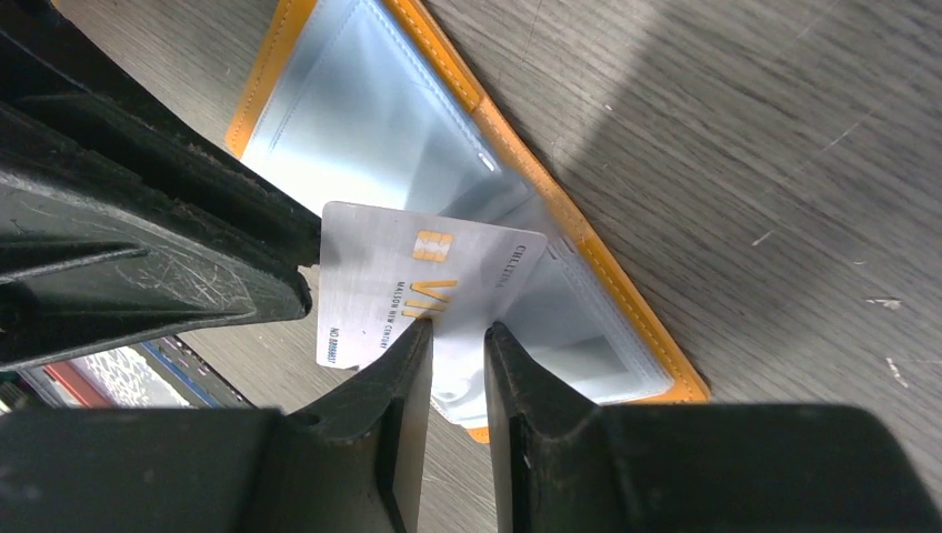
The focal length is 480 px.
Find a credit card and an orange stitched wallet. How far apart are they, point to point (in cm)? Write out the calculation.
Credit card: pixel (413, 265), depth ≈ 12.2 cm
Orange stitched wallet: pixel (289, 32), depth ≈ 13.7 cm
Gap across the image ≈ 7.7 cm
Depth gap = 13.7 - 12.2 = 1.5 cm
Total distance = √(gap across the image² + depth gap²) = √(7.7² + 1.5²) = 7.8 cm
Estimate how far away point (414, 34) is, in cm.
11.7
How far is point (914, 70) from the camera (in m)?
0.08
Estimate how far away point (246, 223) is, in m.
0.12
